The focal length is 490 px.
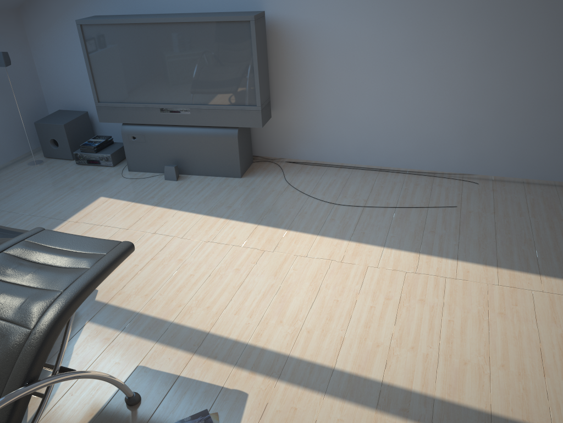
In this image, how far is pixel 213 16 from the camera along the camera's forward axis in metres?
4.05

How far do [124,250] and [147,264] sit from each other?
1.17 meters

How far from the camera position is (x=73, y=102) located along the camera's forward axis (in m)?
5.53

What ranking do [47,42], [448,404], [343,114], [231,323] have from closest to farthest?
[448,404], [231,323], [343,114], [47,42]

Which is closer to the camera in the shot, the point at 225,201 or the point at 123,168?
the point at 225,201

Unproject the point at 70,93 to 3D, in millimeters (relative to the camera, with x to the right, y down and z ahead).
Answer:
(-2381, -1322, 5491)

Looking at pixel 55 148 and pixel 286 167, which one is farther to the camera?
pixel 55 148

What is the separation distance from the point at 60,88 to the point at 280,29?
2.74 meters

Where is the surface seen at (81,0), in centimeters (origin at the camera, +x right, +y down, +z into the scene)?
(-201, -212, 489)

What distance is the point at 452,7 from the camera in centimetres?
383

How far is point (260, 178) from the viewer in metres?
4.65

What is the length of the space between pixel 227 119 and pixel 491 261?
8.31ft

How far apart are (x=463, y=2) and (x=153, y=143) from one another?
9.81 ft

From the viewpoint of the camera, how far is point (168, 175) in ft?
15.4

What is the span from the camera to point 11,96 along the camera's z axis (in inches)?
206

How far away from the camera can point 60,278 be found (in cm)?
212

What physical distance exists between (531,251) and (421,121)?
1529 mm

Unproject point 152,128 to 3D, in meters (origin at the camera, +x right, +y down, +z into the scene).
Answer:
(-1.24, -0.80, 4.70)

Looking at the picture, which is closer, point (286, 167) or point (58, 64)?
point (286, 167)

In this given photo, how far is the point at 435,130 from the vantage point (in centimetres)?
432

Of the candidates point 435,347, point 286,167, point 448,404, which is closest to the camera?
point 448,404

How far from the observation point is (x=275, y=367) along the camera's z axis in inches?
99.7

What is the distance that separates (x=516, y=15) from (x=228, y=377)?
3.34 m
